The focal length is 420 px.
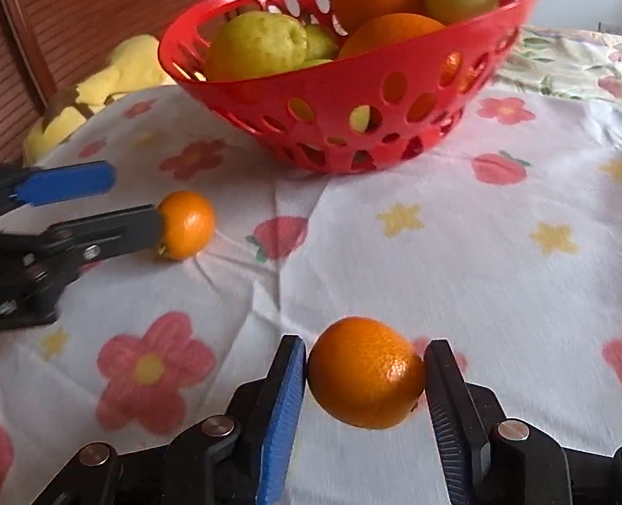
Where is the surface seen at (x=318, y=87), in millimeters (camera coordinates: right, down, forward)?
(2, -66, 160)

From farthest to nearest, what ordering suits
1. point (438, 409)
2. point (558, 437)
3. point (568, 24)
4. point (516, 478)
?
point (568, 24)
point (558, 437)
point (438, 409)
point (516, 478)

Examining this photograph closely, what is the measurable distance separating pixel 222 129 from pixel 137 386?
0.22m

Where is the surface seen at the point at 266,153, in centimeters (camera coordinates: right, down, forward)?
(-3.2, -6.8, 28.8)

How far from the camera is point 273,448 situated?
7.7 centimetres

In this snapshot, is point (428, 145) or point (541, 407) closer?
point (541, 407)

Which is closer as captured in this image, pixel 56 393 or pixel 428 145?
pixel 56 393

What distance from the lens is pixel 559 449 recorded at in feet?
0.20

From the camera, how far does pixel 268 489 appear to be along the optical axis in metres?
0.07

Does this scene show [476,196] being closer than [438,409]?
No

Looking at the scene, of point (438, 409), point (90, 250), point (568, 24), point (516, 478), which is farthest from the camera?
point (568, 24)

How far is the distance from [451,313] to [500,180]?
3.78 inches

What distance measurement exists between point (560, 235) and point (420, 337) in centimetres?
9.0

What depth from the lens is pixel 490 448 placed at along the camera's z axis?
69 millimetres

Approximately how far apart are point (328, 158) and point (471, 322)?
0.12m

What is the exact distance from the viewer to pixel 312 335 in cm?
17.6

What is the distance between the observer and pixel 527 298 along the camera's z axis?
16.3 cm

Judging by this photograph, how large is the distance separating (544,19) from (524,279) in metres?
1.97

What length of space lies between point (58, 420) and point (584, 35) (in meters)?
1.36

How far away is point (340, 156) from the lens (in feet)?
0.73

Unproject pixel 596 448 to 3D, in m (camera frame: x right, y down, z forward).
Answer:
(0.097, 0.071, 0.111)

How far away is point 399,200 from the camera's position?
0.732 feet

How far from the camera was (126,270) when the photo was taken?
234 millimetres
